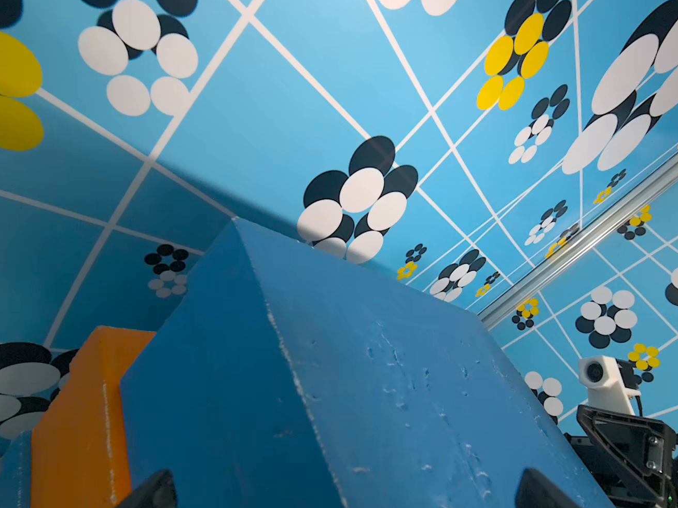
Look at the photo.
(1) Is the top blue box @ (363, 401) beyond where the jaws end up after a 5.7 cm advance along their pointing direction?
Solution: no
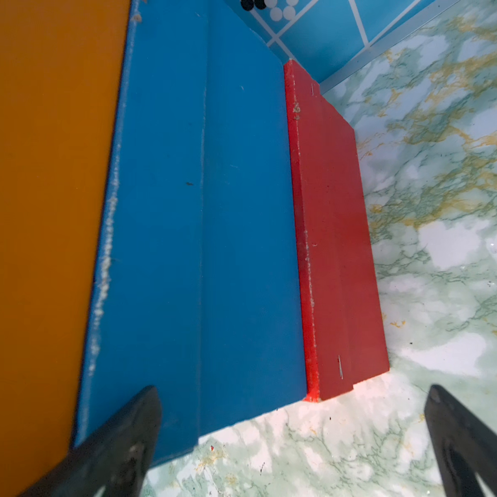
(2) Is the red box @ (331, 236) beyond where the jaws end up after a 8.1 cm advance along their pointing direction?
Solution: yes
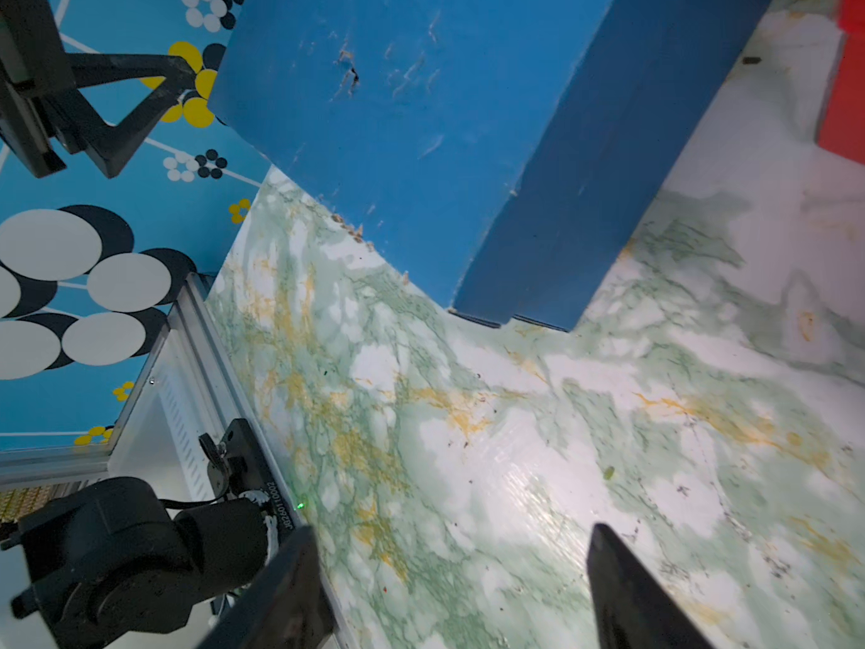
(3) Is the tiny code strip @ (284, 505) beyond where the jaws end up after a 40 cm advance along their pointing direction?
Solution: no
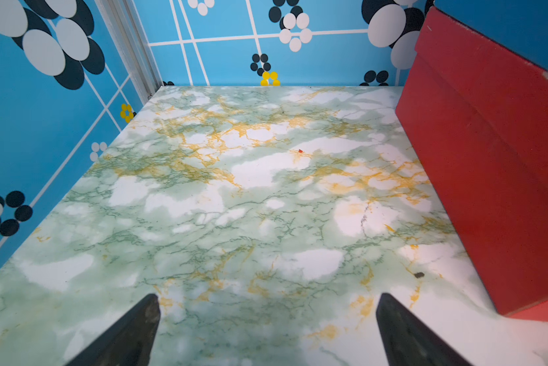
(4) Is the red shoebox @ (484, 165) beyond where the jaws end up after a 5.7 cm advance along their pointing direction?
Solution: yes
